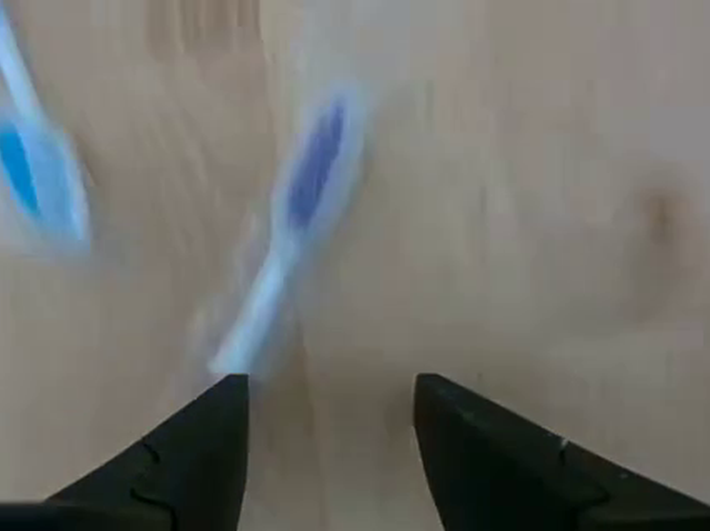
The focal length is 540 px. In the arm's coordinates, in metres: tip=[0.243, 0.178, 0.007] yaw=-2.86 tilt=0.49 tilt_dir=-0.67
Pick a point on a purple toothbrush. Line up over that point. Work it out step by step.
Purple toothbrush: at (280, 250)
Where the gripper would land: (339, 389)
Error right in the image ≈ -0.012 m
Error up in the image ≈ 0.031 m
Image right, in the arm's axes = (cos(yaw), sin(yaw)) = (cos(-2.86), sin(-2.86)) = (-0.961, -0.278)
Image up, in the arm's axes = (-sin(yaw), cos(yaw)) = (0.278, -0.961)
Move = error right × image right + error up × image up = -0.012 × (-0.961, -0.278) + 0.031 × (0.278, -0.961) = (0.020, -0.026) m
Target = tip + move = (0.243, 0.178) + (0.020, -0.026) = (0.263, 0.152) m
Length of the move = √(0.020² + (-0.026)²) = 0.033 m
Lined up already (within 0.02 m)? 0.033 ≥ 0.02, so no
